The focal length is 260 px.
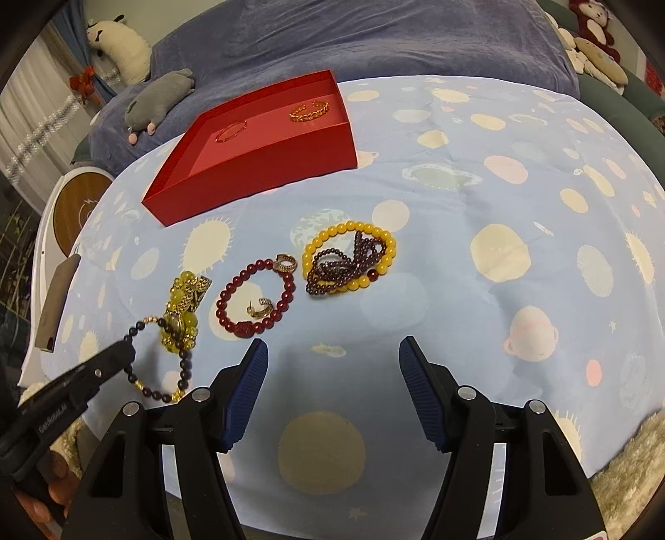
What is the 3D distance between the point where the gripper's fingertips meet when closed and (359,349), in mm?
25

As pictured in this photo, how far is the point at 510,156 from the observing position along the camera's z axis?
20.0 cm

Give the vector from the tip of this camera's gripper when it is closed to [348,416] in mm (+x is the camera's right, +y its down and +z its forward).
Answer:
(7, 41, 2)

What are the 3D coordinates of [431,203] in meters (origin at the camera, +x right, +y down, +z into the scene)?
(0.078, -0.061, 0.190)

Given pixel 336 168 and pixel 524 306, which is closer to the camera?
pixel 524 306

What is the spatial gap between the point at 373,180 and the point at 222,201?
155 millimetres

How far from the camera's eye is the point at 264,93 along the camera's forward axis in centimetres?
33.2

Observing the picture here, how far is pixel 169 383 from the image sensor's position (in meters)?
0.163

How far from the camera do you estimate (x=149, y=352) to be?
0.596 feet

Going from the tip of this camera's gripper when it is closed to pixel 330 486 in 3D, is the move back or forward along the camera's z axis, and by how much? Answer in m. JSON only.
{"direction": "back", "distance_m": 0.018}

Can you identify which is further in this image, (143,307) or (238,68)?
(238,68)

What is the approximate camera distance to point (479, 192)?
185mm

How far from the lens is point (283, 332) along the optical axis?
165 millimetres

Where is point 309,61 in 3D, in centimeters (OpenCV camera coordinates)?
(-8.9, -78.2, 67.0)

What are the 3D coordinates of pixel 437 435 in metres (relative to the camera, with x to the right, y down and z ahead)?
(0.032, 0.048, 0.065)

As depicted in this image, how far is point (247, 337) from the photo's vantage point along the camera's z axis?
0.551ft

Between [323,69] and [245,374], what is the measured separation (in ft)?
3.046

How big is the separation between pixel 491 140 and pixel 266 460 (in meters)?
0.358

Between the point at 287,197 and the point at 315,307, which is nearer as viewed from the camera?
the point at 315,307

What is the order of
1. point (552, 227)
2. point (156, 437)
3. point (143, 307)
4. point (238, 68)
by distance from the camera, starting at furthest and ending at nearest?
point (238, 68)
point (143, 307)
point (552, 227)
point (156, 437)

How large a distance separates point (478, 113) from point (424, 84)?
13.2cm

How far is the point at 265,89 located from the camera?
326mm

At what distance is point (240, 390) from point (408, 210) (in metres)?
0.171

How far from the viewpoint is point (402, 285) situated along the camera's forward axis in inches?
6.39

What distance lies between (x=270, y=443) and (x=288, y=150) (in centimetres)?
22.7

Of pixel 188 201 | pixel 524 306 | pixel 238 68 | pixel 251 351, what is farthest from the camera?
pixel 238 68

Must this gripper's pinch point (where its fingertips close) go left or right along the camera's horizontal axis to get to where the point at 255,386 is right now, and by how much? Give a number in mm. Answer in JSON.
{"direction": "left", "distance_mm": 33}
